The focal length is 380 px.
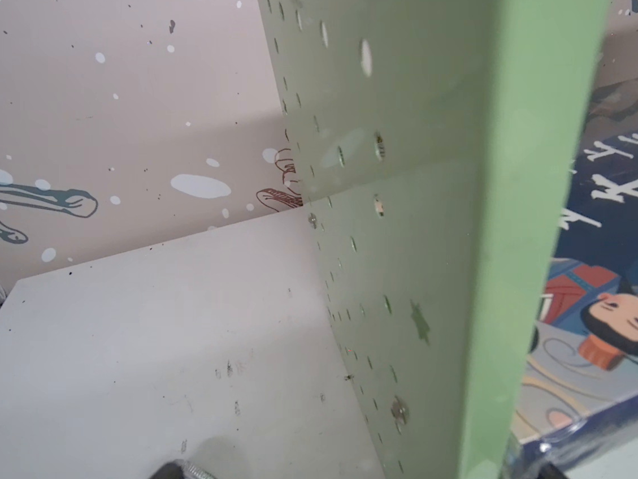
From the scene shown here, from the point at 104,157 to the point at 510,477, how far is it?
18.64 inches

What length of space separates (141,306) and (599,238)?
1.271 ft

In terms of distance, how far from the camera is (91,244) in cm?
48.3

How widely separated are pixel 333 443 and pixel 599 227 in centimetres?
19.6

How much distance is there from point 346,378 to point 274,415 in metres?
0.057

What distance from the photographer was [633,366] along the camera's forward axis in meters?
0.090

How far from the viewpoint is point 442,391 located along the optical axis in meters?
0.075

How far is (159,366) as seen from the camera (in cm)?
32.7

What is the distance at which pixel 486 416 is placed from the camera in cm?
7.0

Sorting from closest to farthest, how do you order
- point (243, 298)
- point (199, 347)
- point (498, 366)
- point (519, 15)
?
point (519, 15)
point (498, 366)
point (199, 347)
point (243, 298)

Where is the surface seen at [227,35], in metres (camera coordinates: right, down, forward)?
(-0.092, -0.195, 0.415)

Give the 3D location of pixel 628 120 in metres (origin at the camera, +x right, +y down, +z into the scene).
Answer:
(0.170, -0.061, 0.198)

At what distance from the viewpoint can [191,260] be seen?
0.441 metres

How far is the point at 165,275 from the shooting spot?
0.429 meters

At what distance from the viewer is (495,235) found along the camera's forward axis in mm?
47

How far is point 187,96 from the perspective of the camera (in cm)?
43.4

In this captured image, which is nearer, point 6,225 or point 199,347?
point 199,347

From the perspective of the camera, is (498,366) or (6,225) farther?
(6,225)

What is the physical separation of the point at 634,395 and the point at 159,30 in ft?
1.487

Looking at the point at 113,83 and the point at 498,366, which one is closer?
the point at 498,366

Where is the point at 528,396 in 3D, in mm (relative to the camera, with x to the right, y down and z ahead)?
(53, 37, 89)

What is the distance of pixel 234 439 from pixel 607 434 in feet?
0.771

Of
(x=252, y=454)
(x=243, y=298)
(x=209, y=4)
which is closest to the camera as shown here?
(x=252, y=454)
